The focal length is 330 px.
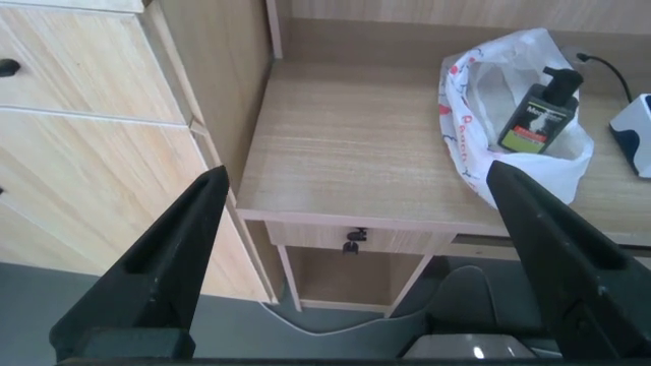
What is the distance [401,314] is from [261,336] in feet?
1.464

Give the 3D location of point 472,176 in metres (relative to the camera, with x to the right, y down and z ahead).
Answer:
(0.187, -0.018, 0.427)

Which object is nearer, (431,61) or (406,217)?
(406,217)

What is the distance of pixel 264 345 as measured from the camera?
1.023 metres

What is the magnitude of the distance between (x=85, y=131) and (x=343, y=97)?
0.376 m

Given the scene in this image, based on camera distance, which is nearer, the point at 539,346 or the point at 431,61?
the point at 431,61

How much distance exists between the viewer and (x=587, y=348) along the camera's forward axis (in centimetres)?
8.0

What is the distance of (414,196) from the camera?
18.24 inches

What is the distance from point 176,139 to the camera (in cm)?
40.0

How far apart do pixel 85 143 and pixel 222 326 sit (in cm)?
79.4

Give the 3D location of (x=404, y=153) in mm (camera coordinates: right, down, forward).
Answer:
(117, -56, 506)

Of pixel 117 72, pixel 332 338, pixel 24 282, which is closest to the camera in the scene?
pixel 117 72

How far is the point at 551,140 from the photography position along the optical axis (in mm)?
470

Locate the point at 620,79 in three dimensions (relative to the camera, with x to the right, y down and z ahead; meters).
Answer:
(0.513, -0.194, 0.578)

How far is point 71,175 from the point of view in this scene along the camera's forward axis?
1.681 ft

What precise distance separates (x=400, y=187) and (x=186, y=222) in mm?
401

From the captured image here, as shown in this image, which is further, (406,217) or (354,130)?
(354,130)

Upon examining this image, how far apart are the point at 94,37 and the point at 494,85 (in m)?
0.587

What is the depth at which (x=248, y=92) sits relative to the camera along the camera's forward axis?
531 millimetres

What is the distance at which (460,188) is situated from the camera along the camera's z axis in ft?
1.551

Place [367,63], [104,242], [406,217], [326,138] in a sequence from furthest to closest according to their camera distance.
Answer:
1. [104,242]
2. [367,63]
3. [326,138]
4. [406,217]

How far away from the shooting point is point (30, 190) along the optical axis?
0.590 m

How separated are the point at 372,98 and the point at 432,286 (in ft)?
2.560
